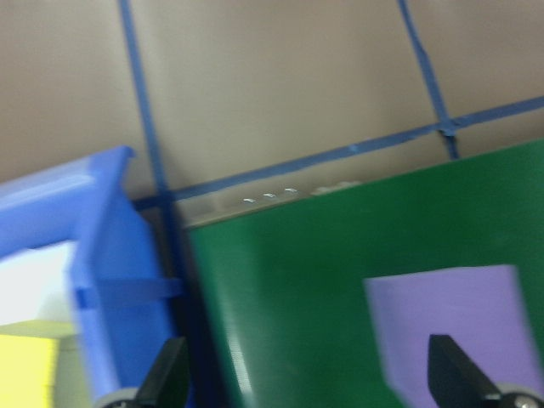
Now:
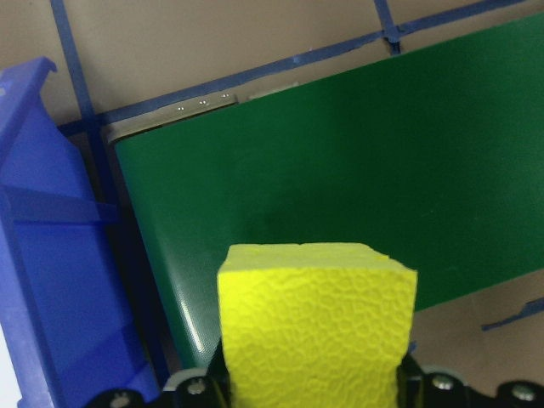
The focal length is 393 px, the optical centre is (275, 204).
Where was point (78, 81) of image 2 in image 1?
[154, 160]
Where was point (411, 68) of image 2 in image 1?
[469, 172]
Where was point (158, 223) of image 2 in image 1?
[224, 308]
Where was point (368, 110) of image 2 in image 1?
[427, 210]
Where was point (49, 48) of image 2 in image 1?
[132, 132]
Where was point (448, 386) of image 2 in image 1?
on the gripper
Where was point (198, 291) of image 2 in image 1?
[257, 377]
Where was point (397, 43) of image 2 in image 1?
[451, 136]
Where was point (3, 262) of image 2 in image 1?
[97, 352]
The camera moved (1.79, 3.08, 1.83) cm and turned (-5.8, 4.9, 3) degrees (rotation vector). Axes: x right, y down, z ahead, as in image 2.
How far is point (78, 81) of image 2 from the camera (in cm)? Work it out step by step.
Match in image 1: (154, 160)
Lens distortion: small
Corrected for the turn = (154, 160) rotated by (5.8, -4.9, -3) degrees = (110, 125)
Disparity in y = 125 − 81 = 44 px
Pixels from centre = 125 − 204 = -79 px
Depth = (focal length × move down − pixels from centre × move ahead) ÷ disparity = (393 × 3.08 − (-79) × 1.83) ÷ 44 = (1210.44 − (-144.57)) ÷ 44 = 1355.01 ÷ 44 = 30.8 cm
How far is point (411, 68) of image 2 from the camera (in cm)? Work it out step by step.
Match in image 1: (469, 172)
Lens distortion: small
Corrected for the turn = (469, 172) rotated by (5.8, -4.9, -3) degrees = (428, 124)
Disparity in y = 124 − 68 = 56 px
Pixels from centre = 124 − 204 = -80 px
Depth = (focal length × move down − pixels from centre × move ahead) ÷ disparity = (393 × 3.08 − (-80) × 1.83) ÷ 56 = (1210.44 − (-146.4)) ÷ 56 = 1356.84 ÷ 56 = 24.2 cm
